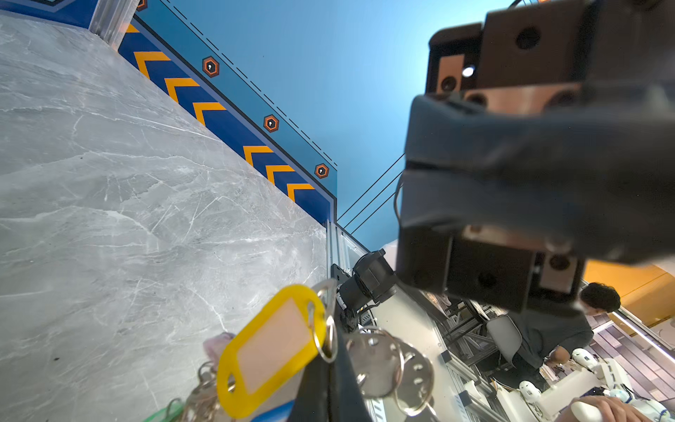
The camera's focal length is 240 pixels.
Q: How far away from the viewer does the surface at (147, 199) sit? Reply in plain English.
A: The estimated depth of the surface at (147, 199) from the camera is 34.6 cm.
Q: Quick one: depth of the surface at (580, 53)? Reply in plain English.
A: From where the picture was taken, the surface at (580, 53) is about 7.4 cm away.
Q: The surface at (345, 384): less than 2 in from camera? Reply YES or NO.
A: NO
